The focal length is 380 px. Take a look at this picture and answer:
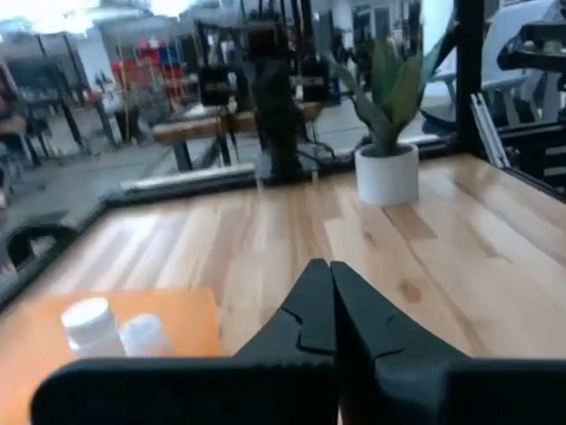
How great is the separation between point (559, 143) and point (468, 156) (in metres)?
0.190

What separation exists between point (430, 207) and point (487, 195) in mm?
89

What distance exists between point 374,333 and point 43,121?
532.0 cm

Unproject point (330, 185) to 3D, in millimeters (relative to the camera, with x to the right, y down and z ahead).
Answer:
(91, -50, 724)

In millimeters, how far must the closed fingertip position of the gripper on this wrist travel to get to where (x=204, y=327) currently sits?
259

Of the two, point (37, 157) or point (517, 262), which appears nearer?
point (517, 262)

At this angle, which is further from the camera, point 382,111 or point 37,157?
point 37,157

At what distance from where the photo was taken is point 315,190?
2.364 feet

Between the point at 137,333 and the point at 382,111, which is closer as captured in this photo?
the point at 137,333

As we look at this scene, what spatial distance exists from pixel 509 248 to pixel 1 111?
203.87 inches

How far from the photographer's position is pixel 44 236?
67.2 cm

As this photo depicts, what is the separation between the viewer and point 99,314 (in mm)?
322

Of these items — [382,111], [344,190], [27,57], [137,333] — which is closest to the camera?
[137,333]

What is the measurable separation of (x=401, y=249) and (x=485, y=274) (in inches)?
4.04

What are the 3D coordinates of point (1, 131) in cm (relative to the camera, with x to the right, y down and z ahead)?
(-307.1, -88.3, 426.3)

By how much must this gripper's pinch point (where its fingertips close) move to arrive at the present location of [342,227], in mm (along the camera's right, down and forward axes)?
(73, 1, 444)

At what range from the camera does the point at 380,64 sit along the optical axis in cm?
51.2

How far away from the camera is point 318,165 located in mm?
782

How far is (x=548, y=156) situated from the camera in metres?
0.749

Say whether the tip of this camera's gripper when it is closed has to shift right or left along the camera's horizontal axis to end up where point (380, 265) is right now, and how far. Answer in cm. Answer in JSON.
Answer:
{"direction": "right", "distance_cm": 10.0}

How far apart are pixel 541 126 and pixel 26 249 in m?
0.995

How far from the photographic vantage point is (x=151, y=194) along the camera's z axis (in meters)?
0.830

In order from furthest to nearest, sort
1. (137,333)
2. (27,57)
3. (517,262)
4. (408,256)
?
(27,57) > (408,256) > (517,262) > (137,333)

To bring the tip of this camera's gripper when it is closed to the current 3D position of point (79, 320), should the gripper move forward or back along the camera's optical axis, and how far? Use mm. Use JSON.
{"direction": "forward", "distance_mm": 209}

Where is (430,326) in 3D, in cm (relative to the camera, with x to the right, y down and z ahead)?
(13.4, 10.2, 33.7)

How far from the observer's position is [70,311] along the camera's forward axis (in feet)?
1.105

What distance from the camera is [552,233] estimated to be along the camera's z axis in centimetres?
43.2
